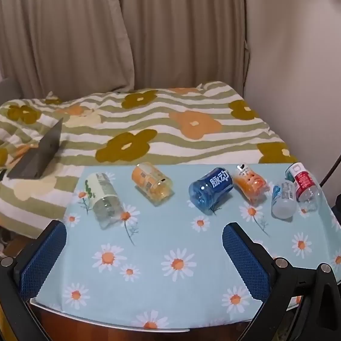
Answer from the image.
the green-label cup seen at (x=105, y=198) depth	363 millimeters
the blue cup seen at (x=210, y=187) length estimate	106 millimeters
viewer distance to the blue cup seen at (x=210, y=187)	358 millimeters
